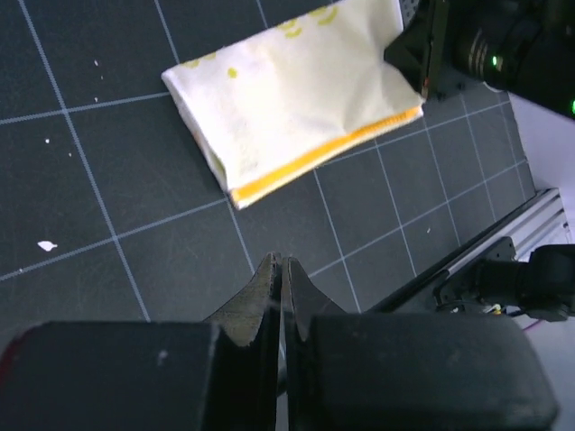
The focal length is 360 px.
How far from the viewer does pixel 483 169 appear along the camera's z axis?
1.845 feet

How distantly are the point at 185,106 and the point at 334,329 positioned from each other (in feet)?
1.05

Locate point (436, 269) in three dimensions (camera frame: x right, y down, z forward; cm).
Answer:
(20.7, 7.5, 48.9)

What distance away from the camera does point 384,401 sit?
29 millimetres

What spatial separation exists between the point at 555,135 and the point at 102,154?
751mm

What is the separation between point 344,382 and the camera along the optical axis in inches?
1.19

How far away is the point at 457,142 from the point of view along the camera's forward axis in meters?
0.53

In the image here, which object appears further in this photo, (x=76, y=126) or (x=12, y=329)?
(x=76, y=126)

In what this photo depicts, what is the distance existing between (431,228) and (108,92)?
41.7cm

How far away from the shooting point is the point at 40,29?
0.903 ft

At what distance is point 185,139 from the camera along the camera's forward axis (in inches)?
12.84

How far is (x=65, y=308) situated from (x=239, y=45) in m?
0.28

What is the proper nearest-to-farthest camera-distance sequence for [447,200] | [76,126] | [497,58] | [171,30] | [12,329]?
[497,58]
[12,329]
[76,126]
[171,30]
[447,200]

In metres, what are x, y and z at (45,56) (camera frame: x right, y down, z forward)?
(-0.189, -0.125, 0.276)

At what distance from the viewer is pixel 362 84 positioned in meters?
0.35

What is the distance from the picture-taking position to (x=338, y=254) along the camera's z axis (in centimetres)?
40.5

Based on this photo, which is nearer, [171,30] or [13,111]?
[13,111]

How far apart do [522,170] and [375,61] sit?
436 millimetres

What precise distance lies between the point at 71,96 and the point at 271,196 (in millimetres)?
193

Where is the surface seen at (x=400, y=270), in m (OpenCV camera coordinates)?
(0.145, 0.071, 0.453)

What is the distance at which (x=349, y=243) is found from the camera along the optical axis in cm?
41.5

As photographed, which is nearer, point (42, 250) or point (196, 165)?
point (42, 250)

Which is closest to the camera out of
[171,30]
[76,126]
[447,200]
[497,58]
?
[497,58]
